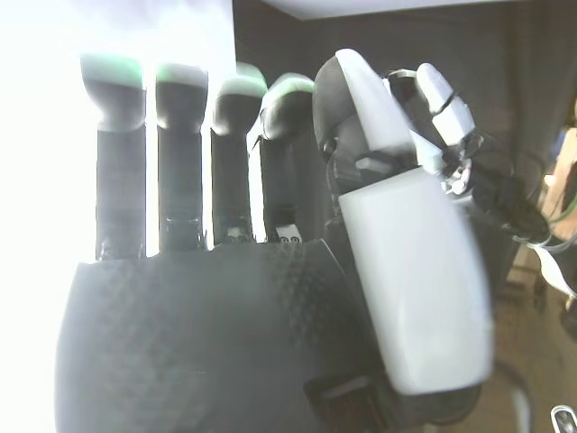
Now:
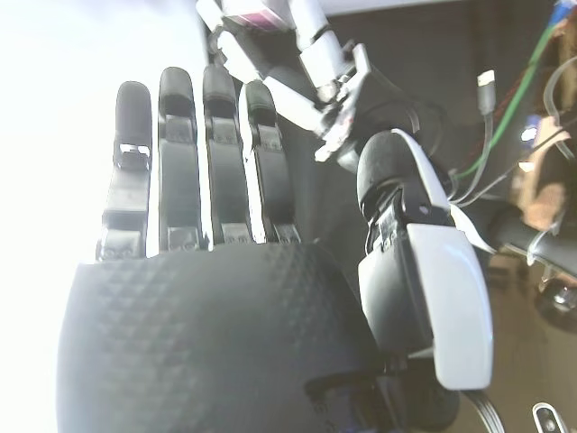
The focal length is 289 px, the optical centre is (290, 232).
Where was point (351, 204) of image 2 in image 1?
hidden
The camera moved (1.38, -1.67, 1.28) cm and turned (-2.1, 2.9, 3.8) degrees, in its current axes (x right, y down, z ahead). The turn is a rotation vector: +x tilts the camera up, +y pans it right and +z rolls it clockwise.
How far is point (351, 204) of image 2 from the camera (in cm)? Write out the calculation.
Match in image 1: hidden, so can't triangulate
Estimated depth ≈ 102.7 cm
